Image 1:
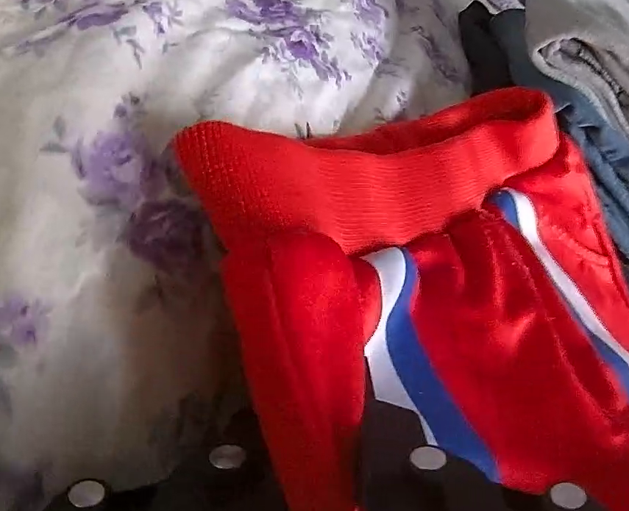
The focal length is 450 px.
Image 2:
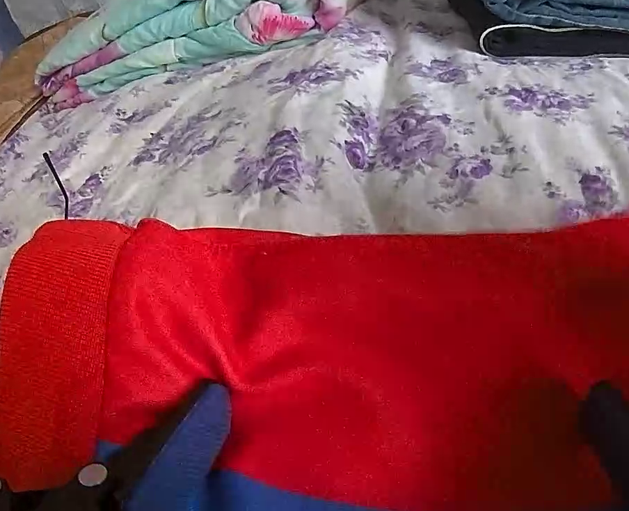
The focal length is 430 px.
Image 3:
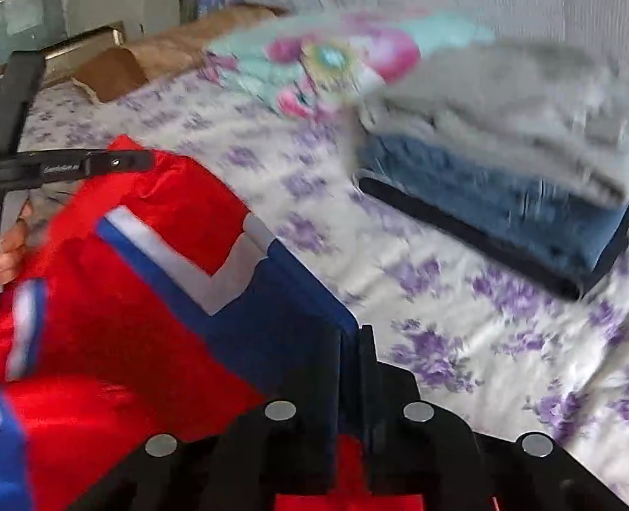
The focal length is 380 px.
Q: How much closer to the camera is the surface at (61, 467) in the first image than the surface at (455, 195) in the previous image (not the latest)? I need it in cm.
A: 10.5 centimetres
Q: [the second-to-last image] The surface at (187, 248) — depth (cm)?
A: 12.7 centimetres
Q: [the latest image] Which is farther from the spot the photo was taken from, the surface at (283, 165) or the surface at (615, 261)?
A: the surface at (283, 165)
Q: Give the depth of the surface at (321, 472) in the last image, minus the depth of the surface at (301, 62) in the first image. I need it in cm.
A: -9.0 centimetres
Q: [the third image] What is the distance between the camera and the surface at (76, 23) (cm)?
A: 123.6 centimetres
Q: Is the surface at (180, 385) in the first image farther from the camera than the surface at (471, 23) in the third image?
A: no
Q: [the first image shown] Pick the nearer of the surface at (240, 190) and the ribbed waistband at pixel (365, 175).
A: the surface at (240, 190)
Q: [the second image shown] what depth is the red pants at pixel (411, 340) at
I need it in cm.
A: 11.3 centimetres
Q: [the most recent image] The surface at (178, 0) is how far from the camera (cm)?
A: 143.6 centimetres
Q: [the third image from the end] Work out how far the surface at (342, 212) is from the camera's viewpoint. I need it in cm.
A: 12.4 centimetres
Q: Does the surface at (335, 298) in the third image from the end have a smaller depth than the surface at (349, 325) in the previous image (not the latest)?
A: yes
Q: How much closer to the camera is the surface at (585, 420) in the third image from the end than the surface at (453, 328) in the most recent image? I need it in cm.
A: 11.2 centimetres
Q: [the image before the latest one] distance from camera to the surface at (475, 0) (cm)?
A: 30.0 centimetres
